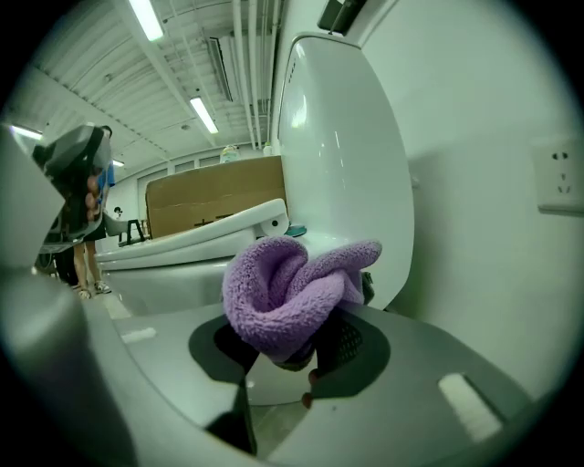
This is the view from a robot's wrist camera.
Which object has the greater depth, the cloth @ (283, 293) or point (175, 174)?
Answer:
point (175, 174)
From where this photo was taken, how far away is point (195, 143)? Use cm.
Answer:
312.9 cm
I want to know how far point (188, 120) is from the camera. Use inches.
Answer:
84.7 in
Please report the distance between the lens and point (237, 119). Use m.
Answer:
2.709 m
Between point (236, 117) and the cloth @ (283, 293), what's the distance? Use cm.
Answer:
392.4 cm
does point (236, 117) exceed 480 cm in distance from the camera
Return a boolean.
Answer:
false
